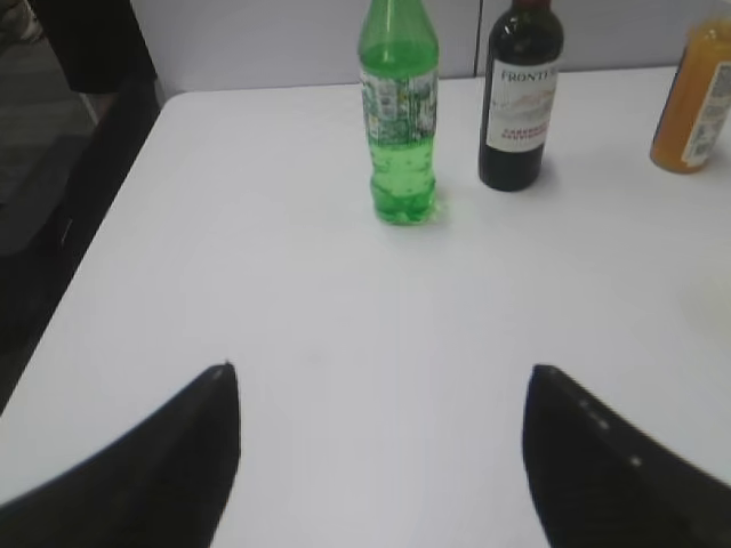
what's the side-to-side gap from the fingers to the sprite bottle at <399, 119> right: 1.9 centimetres
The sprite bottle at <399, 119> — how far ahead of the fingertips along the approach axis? 34.7 centimetres
